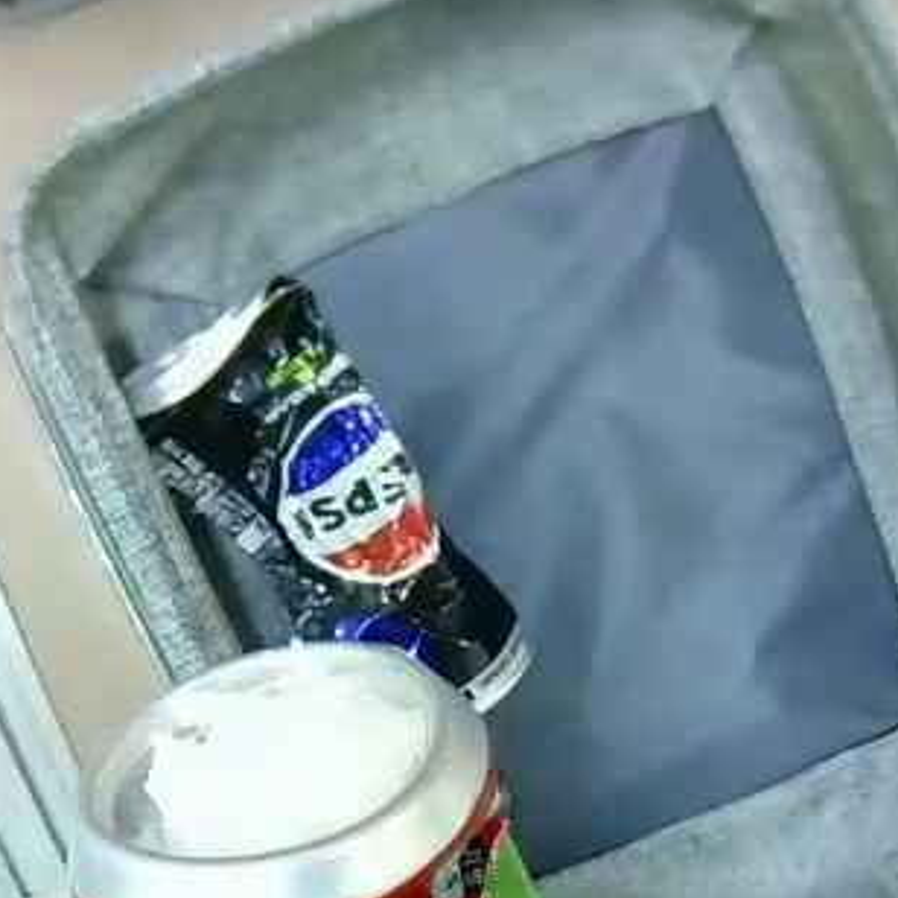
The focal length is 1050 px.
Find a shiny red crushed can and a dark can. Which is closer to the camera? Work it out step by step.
Shiny red crushed can: at (284, 852), depth ≈ 10.4 cm
Dark can: at (269, 435), depth ≈ 25.8 cm
Comparison: 10.4 < 25.8
Closer to the camera: shiny red crushed can
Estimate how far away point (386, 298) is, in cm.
29.5
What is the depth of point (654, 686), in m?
0.308
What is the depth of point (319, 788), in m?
0.113
